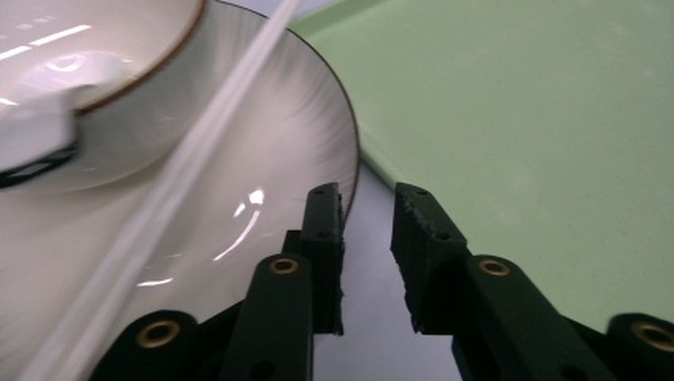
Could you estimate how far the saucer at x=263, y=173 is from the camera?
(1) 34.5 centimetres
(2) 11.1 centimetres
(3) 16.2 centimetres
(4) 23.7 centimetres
3
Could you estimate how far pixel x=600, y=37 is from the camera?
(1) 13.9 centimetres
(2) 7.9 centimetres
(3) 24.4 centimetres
3
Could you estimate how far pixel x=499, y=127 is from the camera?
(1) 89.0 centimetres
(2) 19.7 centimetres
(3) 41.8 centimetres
2
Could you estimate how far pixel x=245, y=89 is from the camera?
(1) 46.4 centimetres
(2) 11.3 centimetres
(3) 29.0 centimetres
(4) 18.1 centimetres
4
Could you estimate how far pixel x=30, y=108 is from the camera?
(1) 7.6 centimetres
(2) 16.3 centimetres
1
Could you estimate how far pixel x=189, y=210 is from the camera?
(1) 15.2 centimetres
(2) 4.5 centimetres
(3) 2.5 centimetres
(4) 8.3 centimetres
1
